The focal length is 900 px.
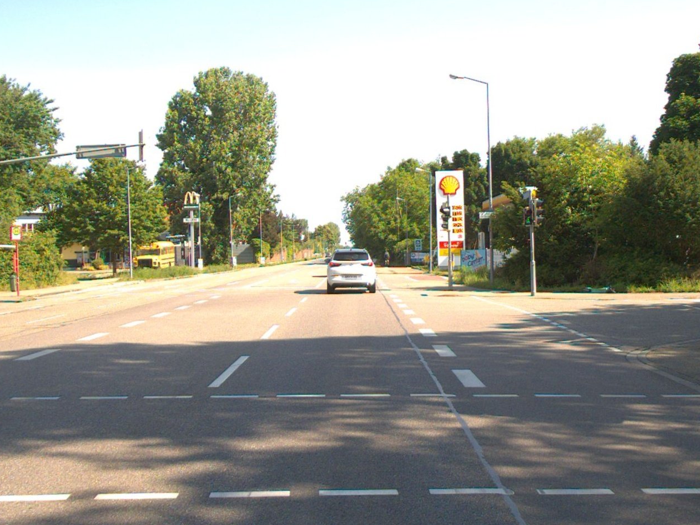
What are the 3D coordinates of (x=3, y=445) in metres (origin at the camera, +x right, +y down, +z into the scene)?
(-2.85, 1.44, 7.51)

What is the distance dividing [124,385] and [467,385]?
4080 millimetres

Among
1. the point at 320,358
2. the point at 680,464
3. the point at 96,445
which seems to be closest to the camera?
the point at 680,464

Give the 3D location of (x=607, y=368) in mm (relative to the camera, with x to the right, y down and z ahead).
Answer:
(3471, 1367, 11965)

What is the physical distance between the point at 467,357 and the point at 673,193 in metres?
21.5

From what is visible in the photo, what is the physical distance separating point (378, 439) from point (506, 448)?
1059mm

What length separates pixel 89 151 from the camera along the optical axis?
36.1m

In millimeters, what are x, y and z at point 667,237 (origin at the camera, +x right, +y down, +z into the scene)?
(11514, -854, 32062)

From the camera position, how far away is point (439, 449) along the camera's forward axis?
710 cm

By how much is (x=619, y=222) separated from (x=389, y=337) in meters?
21.0

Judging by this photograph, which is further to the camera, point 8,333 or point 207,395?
point 8,333

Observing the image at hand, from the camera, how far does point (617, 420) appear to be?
8292 millimetres

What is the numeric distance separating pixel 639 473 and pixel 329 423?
2879 mm

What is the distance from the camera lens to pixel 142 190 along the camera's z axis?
7221 cm

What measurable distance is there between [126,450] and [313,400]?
2.66 metres

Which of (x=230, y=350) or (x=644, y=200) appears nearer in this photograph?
(x=230, y=350)

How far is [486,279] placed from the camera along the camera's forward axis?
135 ft

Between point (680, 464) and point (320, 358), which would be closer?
point (680, 464)

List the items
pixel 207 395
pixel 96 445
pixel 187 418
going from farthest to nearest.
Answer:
pixel 207 395
pixel 187 418
pixel 96 445

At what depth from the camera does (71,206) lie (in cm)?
6990

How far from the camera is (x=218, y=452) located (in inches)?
280

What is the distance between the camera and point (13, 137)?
6074 centimetres

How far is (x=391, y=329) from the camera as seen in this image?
17891 millimetres
